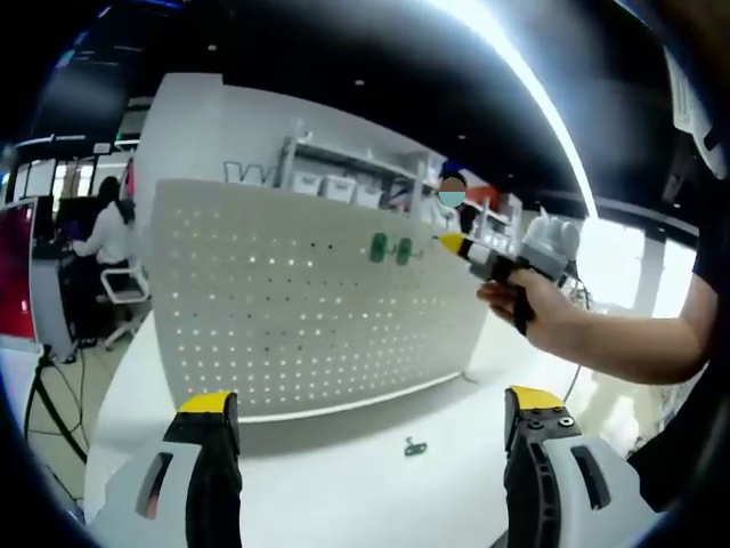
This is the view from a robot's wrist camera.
[request] Distance of the point at <235, 158> from the lens?
a: 214 centimeters
b: 118 centimeters
[reply] a: 214 centimeters
[request] I'd like the distance from the camera to the pegboard at pixel <308, 297>.
a: 33 centimeters
b: 18 centimeters
c: 10 centimeters
[reply] a: 33 centimeters
[request] Give the depth of the point at <210, 158> relative to the camera.
a: 22 centimeters
b: 46 centimeters
c: 198 centimeters
d: 96 centimeters
[reply] c: 198 centimeters
[request] Depth-wise, which is further back, the point at <459, 416> or the point at <527, 362>?
a: the point at <527, 362>
b: the point at <459, 416>
[reply] a: the point at <527, 362>
[request] I'd like to know which is nearer the camera: the point at <373, 133> or the point at <220, 279>.
a: the point at <220, 279>
b: the point at <373, 133>
[reply] a: the point at <220, 279>
